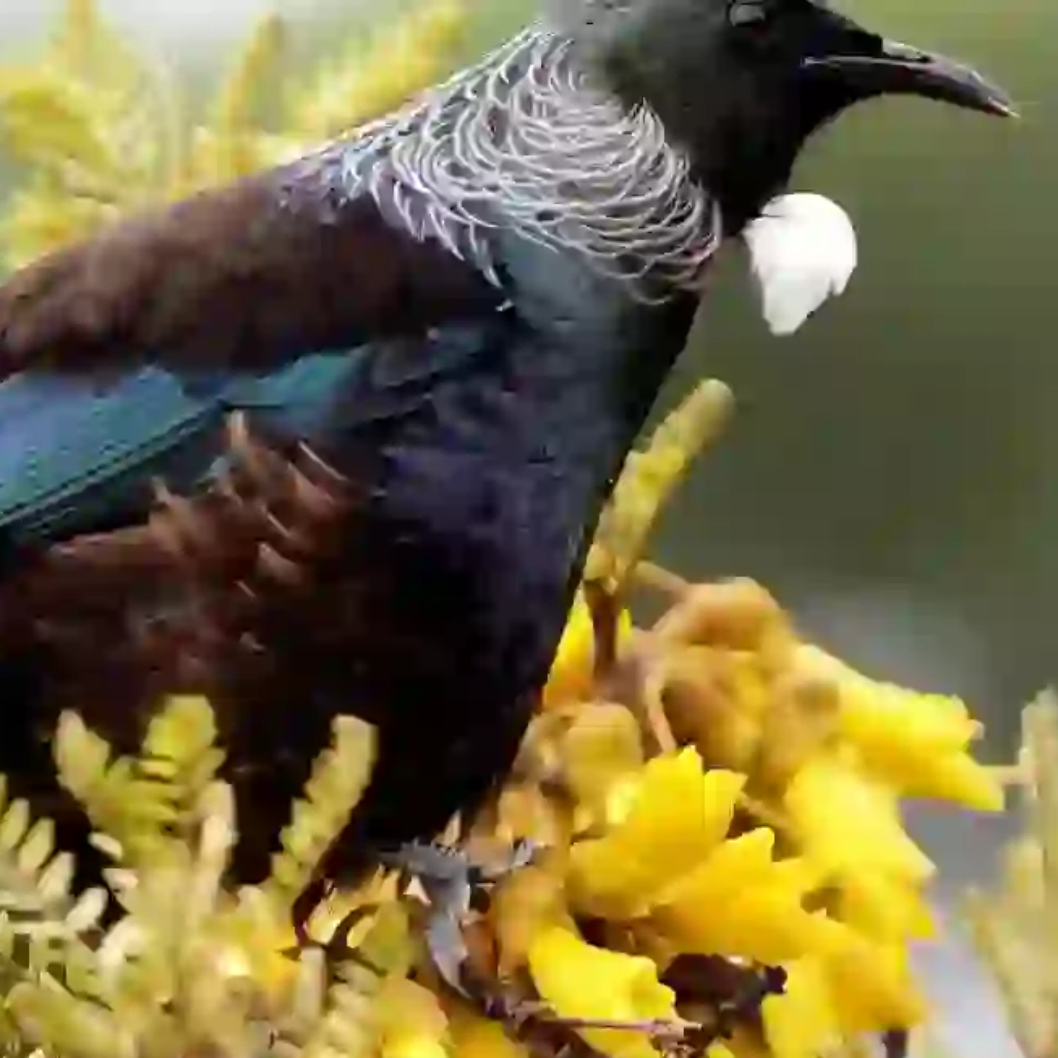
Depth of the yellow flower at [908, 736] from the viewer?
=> Around 18.6 in.
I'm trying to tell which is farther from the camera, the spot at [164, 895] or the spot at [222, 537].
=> The spot at [222, 537].
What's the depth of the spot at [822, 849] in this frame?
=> Around 17.8 in.
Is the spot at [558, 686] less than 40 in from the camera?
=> Yep.
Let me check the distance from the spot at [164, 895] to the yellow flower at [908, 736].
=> Around 5.8 in.
